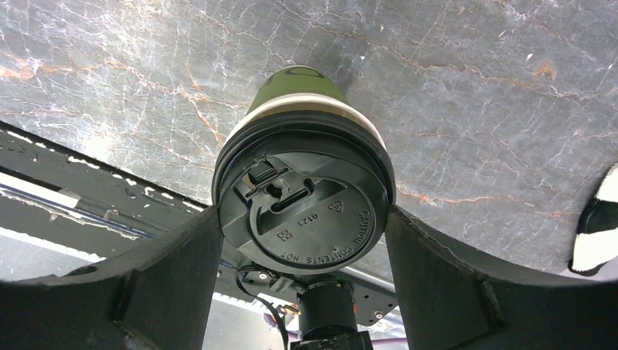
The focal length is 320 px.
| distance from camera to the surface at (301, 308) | 14.3 inches |
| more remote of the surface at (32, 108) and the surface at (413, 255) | the surface at (32, 108) |
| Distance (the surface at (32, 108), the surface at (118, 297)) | 10.5 inches |
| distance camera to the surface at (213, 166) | 11.3 inches |
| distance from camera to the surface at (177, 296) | 3.6 inches |
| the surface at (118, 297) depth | 2.5 inches |
